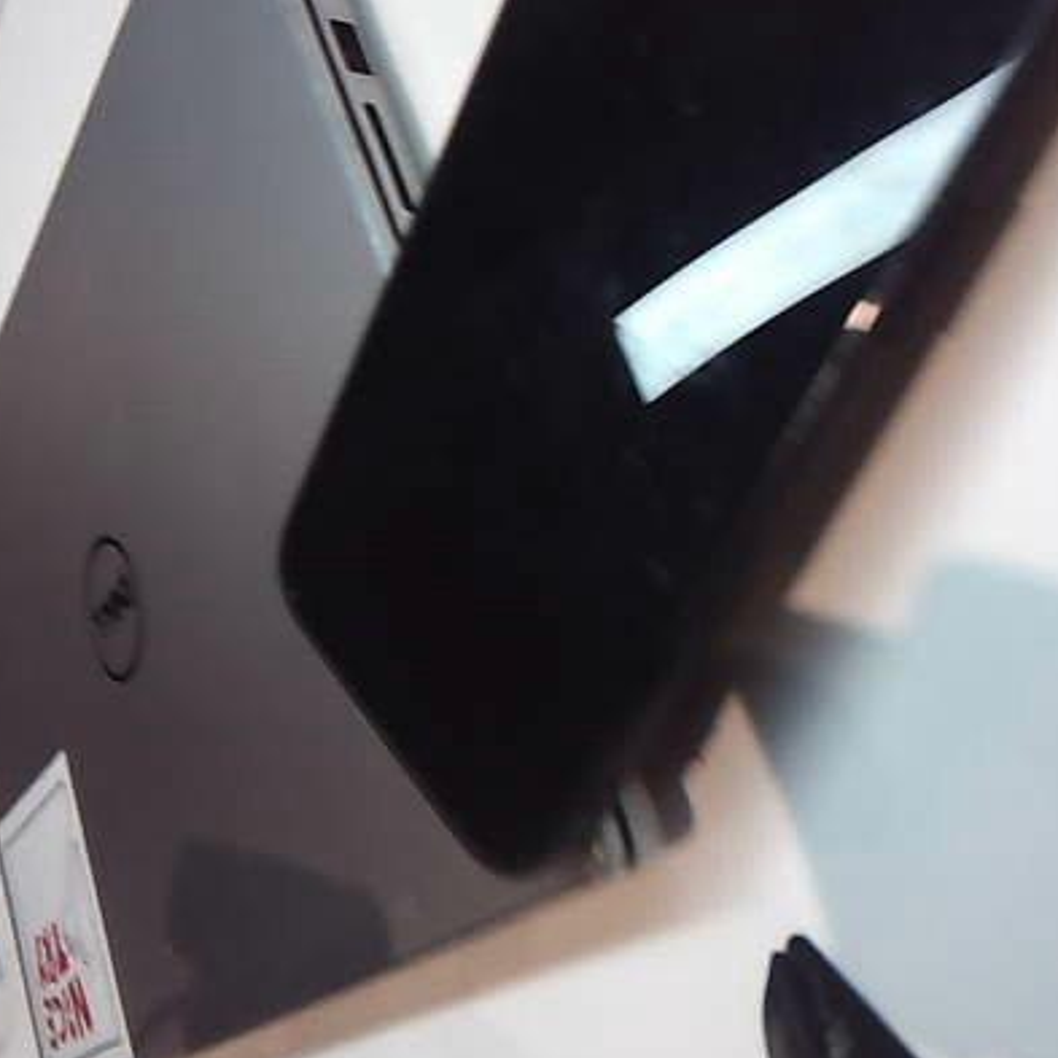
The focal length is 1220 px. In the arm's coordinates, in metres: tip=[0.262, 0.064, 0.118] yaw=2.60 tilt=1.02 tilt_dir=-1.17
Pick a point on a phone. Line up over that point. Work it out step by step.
Phone: pixel (690, 321)
Going straight down, the gripper lands at: (1015, 813)
Offset right in the picture ≈ -0.034 m
Offset up in the picture ≈ 0.062 m
Picture right, in the arm's axes = (cos(yaw), sin(yaw)) = (cos(2.60), sin(2.60)) = (-0.857, 0.516)
Picture up, in the arm's axes = (-sin(yaw), cos(yaw)) = (-0.516, -0.857)
Move = offset right * picture right + offset up * picture up = -0.034 * (-0.857, 0.516) + 0.062 * (-0.516, -0.857) = (-0.003, -0.071) m
New position = tip + move = (0.262, 0.064) + (-0.003, -0.071) = (0.259, -0.007) m
Length of the move = sqrt((-0.003)^2 + (-0.071)^2) = 0.071 m
Lined up already (within 0.02 m)? 0.071 >= 0.02, so no
